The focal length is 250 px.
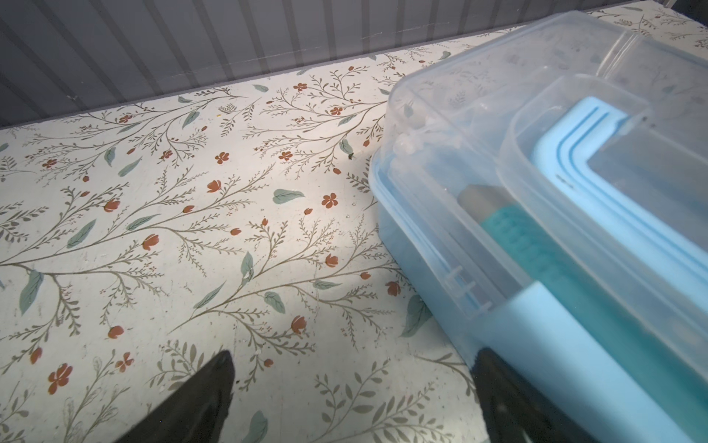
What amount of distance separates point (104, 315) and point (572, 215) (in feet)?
1.011

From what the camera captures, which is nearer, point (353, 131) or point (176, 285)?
point (176, 285)

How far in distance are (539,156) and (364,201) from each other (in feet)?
0.527

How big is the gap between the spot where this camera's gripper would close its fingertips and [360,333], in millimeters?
92

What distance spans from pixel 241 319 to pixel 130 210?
6.86 inches

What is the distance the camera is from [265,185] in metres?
0.260

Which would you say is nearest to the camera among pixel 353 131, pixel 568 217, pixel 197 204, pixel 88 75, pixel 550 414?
pixel 550 414

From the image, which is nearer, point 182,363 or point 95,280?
point 182,363

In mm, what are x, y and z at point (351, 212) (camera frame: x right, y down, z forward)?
(-3, -9, 237)

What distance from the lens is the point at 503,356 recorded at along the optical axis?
3.45 inches

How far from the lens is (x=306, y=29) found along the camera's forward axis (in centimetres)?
37.7

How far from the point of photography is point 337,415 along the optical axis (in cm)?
15.9

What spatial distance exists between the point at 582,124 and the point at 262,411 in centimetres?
22.4

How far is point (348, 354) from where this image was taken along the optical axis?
0.176m

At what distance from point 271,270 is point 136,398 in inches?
4.58

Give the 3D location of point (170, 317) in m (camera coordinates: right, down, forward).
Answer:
(-0.146, 0.071, 0.197)

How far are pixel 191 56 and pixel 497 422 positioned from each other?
500mm

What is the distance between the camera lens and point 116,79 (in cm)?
36.9

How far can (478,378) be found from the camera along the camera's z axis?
0.092 meters

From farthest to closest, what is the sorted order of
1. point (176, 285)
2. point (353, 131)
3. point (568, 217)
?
point (353, 131) > point (176, 285) > point (568, 217)

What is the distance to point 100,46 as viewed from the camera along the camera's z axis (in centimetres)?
33.5

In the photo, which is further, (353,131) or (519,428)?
(353,131)

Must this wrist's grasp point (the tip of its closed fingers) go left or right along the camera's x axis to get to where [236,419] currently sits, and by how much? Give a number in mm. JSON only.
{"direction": "left", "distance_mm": 76}

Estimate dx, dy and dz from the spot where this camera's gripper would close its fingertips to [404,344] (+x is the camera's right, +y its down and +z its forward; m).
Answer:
(0.036, 0.031, 0.083)

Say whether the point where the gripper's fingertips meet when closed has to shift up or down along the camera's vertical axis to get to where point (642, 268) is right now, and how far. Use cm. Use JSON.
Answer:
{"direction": "up", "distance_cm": 3.8}

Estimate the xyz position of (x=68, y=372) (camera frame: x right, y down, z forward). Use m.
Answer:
(-0.208, 0.102, 0.180)

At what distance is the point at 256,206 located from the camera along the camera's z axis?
24.7 cm
